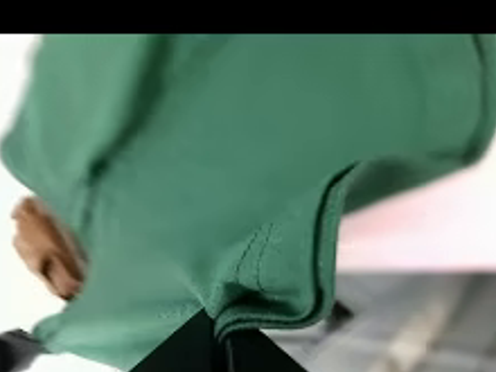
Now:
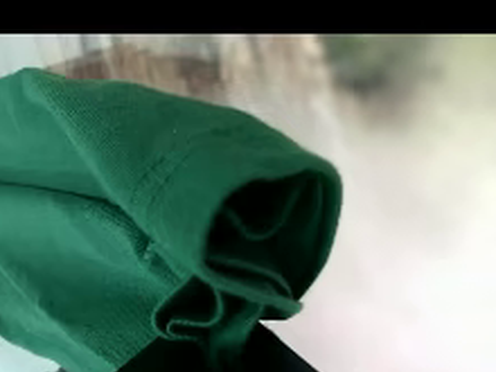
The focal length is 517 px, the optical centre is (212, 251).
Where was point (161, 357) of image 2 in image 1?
on the gripper
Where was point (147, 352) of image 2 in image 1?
on the gripper
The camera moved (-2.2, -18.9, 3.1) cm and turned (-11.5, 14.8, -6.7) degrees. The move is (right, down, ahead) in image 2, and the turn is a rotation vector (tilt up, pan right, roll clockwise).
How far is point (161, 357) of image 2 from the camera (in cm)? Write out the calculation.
Same point in image 1: it moves with the camera, so can't triangulate
Depth by eye: about 12.4 cm
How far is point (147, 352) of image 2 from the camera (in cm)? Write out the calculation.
Same point in image 1: it moves with the camera, so can't triangulate
Depth by eye: about 12.6 cm
